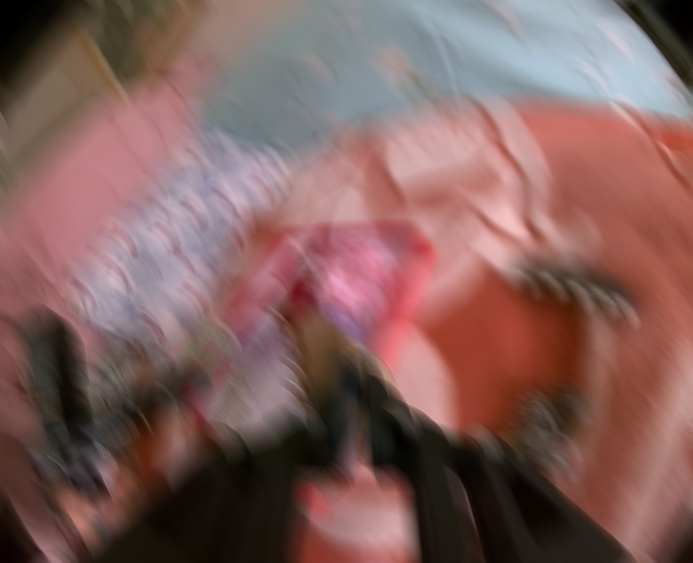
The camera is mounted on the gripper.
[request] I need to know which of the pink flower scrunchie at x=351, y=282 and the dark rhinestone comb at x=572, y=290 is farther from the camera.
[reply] The pink flower scrunchie.
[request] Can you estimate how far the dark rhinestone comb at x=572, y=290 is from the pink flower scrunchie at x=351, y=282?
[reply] 0.206 metres.
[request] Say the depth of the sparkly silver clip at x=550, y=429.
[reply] 0.128 metres.
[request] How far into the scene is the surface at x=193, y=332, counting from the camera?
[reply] 0.429 metres.
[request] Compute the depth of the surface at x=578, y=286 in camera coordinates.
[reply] 0.160 metres.
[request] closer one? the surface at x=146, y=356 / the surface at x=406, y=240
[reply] The surface at x=406, y=240.
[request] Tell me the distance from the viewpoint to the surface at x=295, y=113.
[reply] 0.458 metres.
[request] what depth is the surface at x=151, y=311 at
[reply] 0.380 metres.
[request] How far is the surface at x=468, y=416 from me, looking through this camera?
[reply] 0.175 metres.
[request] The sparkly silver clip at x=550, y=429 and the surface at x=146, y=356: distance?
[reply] 0.697 metres.
